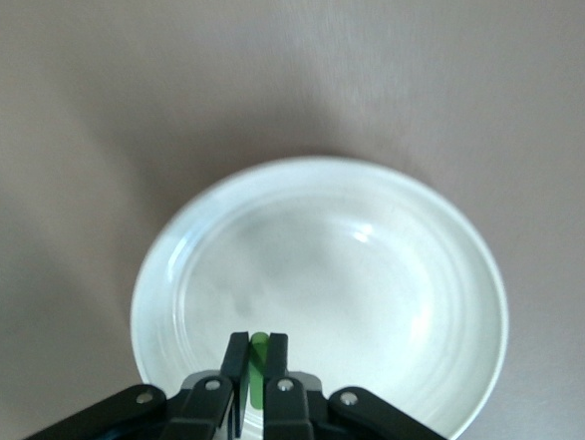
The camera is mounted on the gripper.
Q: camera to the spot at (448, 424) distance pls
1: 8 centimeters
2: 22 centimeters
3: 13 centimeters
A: 2
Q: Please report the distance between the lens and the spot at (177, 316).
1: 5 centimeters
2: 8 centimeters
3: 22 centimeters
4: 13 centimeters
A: 3
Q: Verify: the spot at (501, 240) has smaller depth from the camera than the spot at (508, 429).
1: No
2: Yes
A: 2
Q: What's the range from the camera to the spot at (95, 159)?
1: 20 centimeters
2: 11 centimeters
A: 1
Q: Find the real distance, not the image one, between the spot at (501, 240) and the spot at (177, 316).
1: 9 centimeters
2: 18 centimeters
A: 2
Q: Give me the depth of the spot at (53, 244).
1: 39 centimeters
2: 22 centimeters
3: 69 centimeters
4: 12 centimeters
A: 2
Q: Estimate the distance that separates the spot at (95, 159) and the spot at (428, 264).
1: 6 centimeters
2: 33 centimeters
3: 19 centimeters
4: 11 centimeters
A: 3
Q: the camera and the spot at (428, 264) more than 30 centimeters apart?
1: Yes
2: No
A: 2
